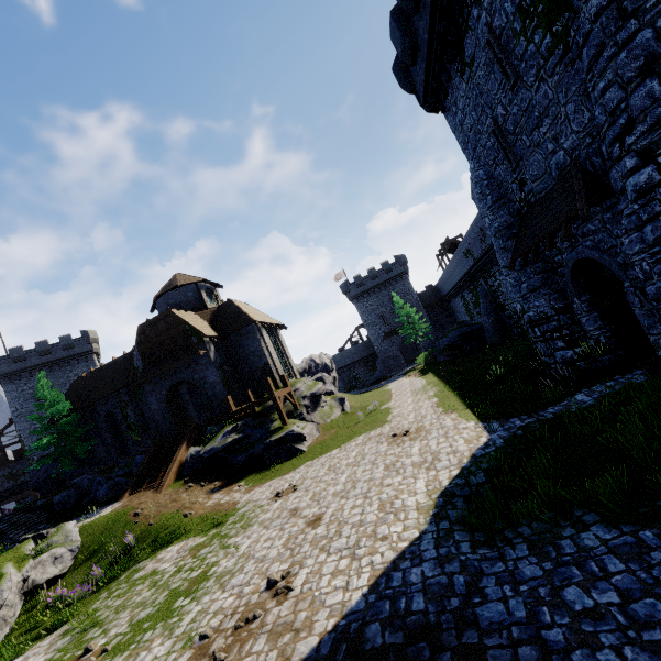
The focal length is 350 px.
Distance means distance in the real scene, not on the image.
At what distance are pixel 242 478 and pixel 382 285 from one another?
147ft

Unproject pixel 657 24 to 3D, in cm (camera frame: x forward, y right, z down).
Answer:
(647, 597, -558)

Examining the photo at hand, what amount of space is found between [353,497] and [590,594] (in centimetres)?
662

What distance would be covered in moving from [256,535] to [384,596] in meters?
6.40

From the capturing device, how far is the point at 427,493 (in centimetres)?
887

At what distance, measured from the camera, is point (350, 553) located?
7.42m

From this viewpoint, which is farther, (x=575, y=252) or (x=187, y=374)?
(x=187, y=374)

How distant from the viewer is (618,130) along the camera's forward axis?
7532 mm

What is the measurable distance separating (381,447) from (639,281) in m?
10.1

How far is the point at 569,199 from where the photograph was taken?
969 cm

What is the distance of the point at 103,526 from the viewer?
54.4 ft

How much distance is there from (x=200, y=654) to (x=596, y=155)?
14010 mm

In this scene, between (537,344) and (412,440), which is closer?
(412,440)

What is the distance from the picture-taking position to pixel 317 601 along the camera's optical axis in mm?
6324

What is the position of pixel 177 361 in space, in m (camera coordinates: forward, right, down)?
(25.77, -11.19, 2.28)

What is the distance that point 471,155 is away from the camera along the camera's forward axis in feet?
53.3

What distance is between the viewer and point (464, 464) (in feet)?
31.6

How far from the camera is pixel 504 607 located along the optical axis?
4.79 meters

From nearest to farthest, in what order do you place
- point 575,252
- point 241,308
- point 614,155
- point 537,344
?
point 614,155 → point 575,252 → point 537,344 → point 241,308

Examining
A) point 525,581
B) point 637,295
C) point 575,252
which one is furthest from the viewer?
point 575,252

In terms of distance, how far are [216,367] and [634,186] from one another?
24.3 metres

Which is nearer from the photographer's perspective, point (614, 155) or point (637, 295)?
point (614, 155)

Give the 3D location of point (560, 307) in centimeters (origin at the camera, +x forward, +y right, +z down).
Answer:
(1388, 907, -90)
